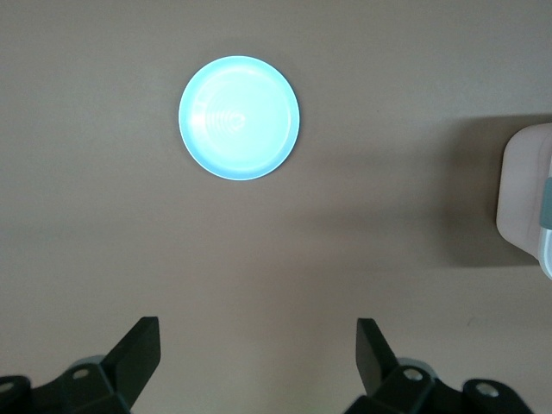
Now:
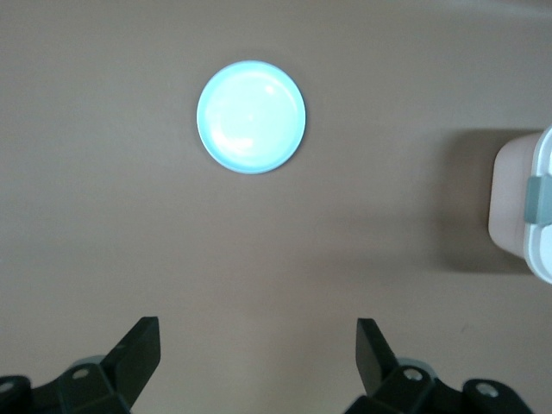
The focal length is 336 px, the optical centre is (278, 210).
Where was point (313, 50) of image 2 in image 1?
[303, 37]
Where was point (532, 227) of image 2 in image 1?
[548, 232]
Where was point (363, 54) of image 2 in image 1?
[359, 39]
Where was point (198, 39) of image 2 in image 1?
[172, 31]
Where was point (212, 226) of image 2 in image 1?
[206, 236]
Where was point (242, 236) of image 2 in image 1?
[239, 245]
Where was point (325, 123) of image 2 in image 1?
[320, 120]
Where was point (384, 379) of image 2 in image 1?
on the gripper
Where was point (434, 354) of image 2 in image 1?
[440, 348]
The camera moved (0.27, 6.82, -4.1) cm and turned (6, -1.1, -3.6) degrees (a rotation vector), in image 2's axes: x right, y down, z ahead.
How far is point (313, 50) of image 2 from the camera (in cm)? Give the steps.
Match in image 1: (303, 37)
Lens distortion: small
Corrected for the turn = (303, 37) rotated by (-6, 1.1, 3.6) degrees = (317, 81)
Disparity in y = 81 - 50 = 31 px
Pixels from centre = 81 - 210 = -129 px
Depth = (focal length * move down - pixels from centre * move ahead) / disparity = (336 * 6.82 - (-129) * (-4.1)) / 31 = (2291.52 - 528.9) / 31 = 1762.62 / 31 = 56.9 cm
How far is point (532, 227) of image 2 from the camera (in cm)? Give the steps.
Match in image 1: (548, 232)
Lens distortion: small
Corrected for the turn = (548, 232) rotated by (-6, 1.1, 3.6) degrees = (560, 286)
Disparity in y = 286 - 227 = 59 px
Pixels from centre = 286 - 210 = 76 px
Depth = (focal length * move down - pixels from centre * move ahead) / disparity = (336 * 6.82 - 76 * (-4.1)) / 59 = (2291.52 - (-311.6)) / 59 = 2603.12 / 59 = 44.1 cm
